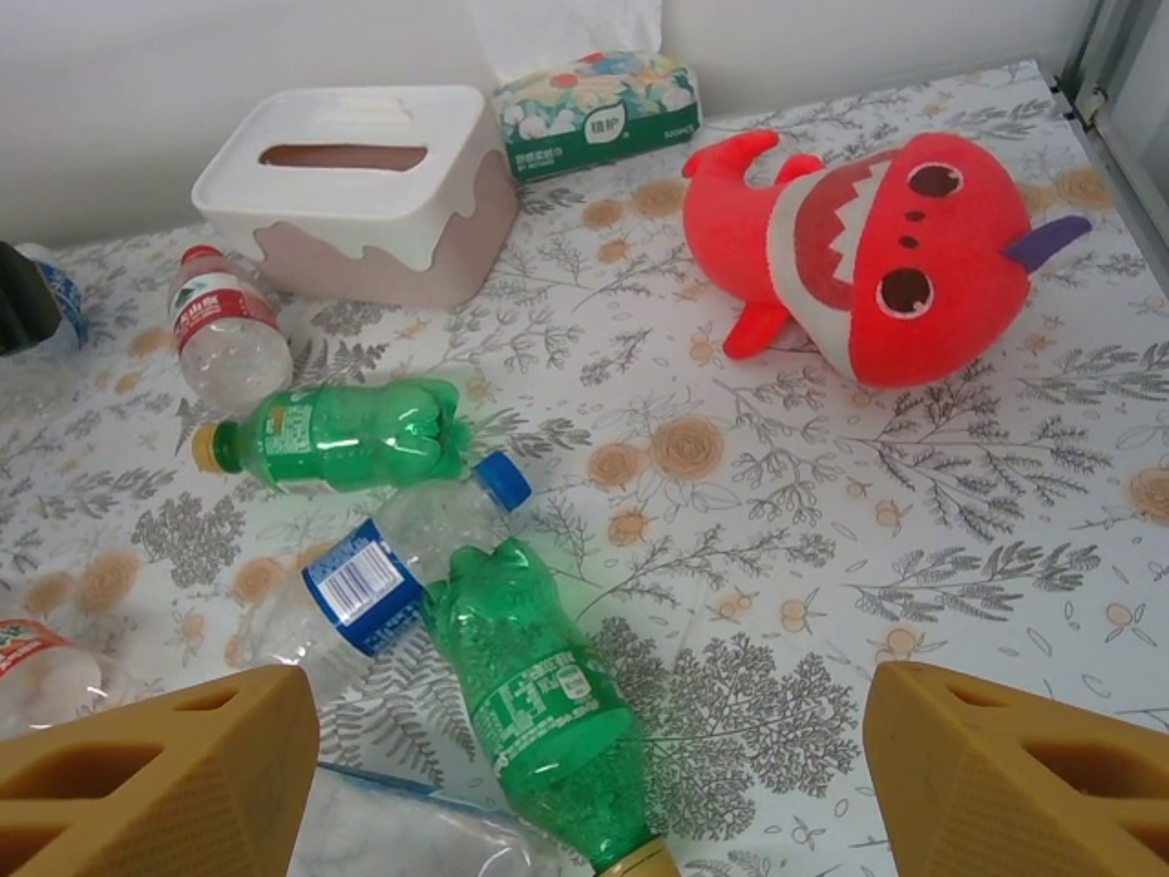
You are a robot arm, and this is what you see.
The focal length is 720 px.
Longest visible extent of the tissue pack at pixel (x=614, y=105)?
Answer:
Best guess, 136 millimetres.
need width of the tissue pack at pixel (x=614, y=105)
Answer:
Around 71 millimetres across.
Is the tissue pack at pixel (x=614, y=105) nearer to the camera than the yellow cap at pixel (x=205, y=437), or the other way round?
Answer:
The yellow cap is closer.
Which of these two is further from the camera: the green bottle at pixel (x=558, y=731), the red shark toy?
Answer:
The red shark toy is farther.
